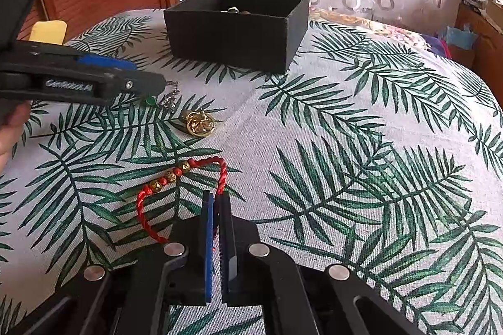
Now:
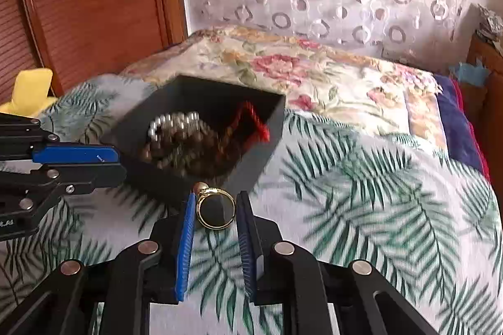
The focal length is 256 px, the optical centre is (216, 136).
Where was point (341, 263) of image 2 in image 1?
[381, 94]
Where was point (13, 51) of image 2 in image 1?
hidden
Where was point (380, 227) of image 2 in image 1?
[401, 79]
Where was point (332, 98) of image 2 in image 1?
hidden
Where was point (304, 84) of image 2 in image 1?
hidden
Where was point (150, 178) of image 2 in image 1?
[219, 32]
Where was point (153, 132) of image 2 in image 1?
hidden
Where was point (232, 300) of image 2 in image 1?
[308, 113]
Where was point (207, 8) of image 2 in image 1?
out of view
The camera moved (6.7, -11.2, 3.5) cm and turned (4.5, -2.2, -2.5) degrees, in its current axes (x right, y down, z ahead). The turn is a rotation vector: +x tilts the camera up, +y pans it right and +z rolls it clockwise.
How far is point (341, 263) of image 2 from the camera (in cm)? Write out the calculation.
Same point in image 1: (381, 94)
Lens distortion: too large to triangulate
Estimated depth ~ 15.8 cm
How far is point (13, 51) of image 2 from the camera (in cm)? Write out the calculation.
Same point in image 1: hidden, so can't triangulate
Estimated depth ~ 65.4 cm
